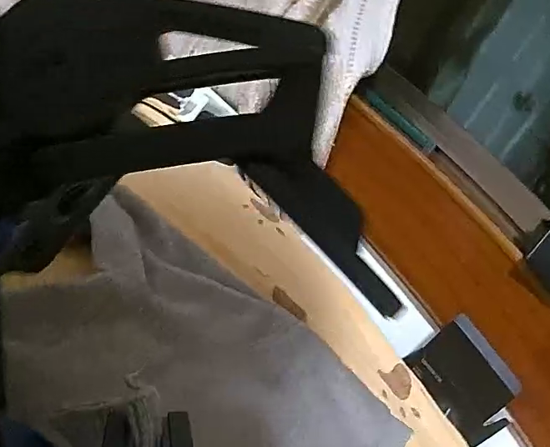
From where the picture was taken, the spot at <386, 13> is about 58.7 centimeters away.
The depth of the spot at <505, 198> is 56.2 centimeters.
Of the spot at <382, 268> and the grey sweater at <209, 341>, the lower depth value goes to the grey sweater at <209, 341>.
Weighing the spot at <123, 18> against the spot at <86, 259> for camera distance, the nearer is the spot at <123, 18>.
The spot at <128, 328> sits 24.0 centimeters from the camera.
Along the camera's viewing axis, the spot at <186, 328> is 27.2 centimeters out.
The spot at <386, 13> and the spot at <86, 259> sit about 48.6 centimeters from each other.
